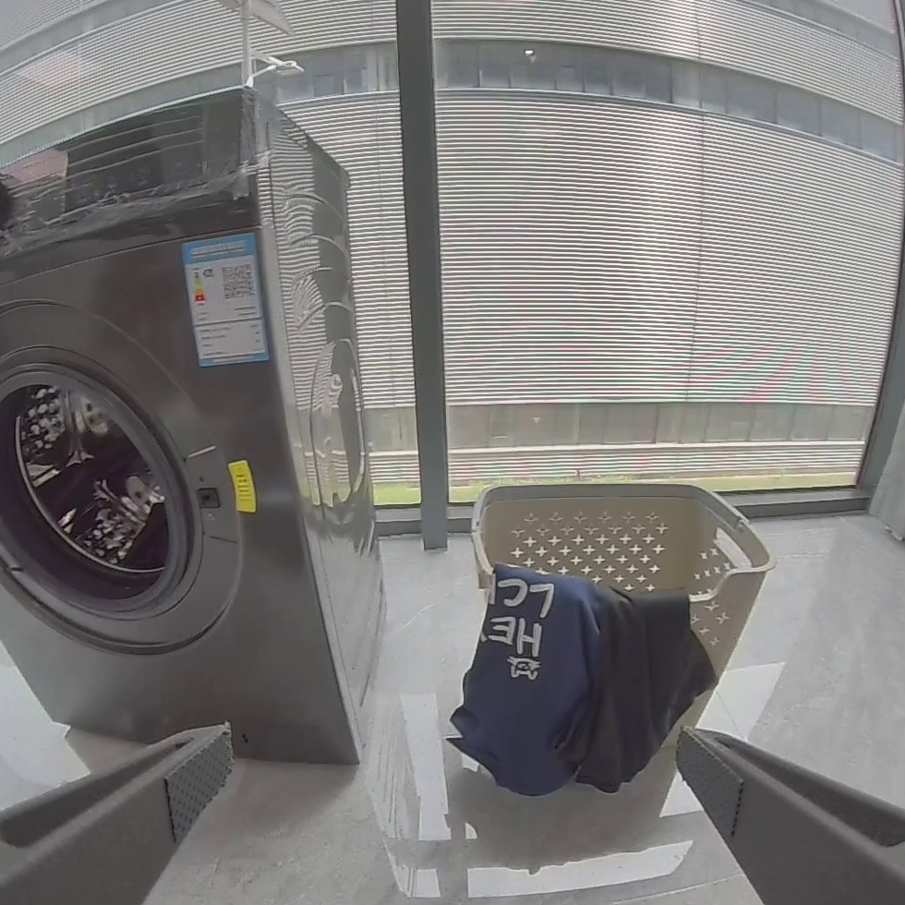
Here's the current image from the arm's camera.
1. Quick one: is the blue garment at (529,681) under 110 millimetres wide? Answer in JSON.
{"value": false}
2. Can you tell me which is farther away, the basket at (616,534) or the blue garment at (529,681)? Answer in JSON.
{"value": "basket"}
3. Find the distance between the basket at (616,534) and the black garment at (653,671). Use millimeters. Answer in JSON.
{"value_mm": 287}
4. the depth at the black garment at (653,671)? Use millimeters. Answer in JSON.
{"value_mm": 508}
